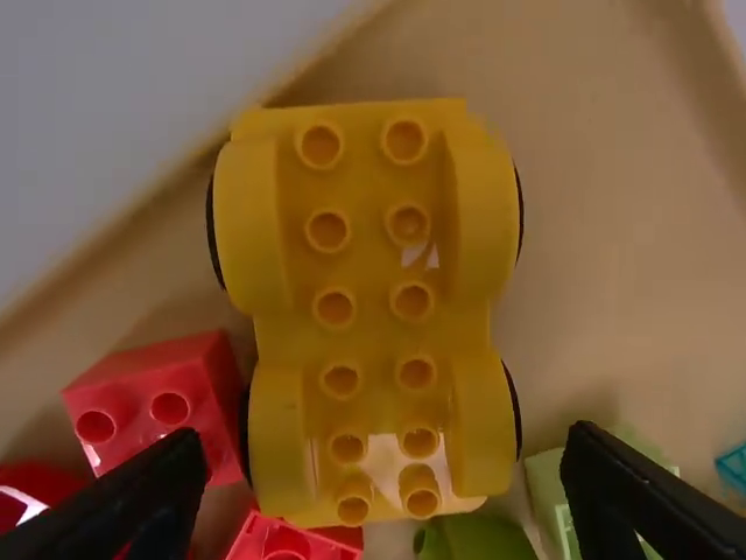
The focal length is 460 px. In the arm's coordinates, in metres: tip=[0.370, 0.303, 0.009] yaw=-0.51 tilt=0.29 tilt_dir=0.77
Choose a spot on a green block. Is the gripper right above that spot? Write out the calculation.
Green block: pixel (464, 536)
Where the gripper would land: (382, 434)
Gap right in the image ≈ 0.023 m
Gap up in the image ≈ -0.040 m
Image right, in the arm's axes = (cos(yaw), sin(yaw)) = (cos(-0.51), sin(-0.51)) = (0.873, -0.488)
Image up, in the arm's axes = (-sin(yaw), cos(yaw)) = (0.488, 0.873)
Move = gap right × image right + gap up × image up = 0.023 × (0.873, -0.488) + (-0.040) × (0.488, 0.873) = (0.001, -0.046) m
Goal = tip + move = (0.370, 0.303) + (0.001, -0.046) = (0.371, 0.257) m
Length of the move = √(0.001² + (-0.046)²) = 0.046 m
Lined up (within 0.02 m)? 0.046 ≥ 0.02, so no
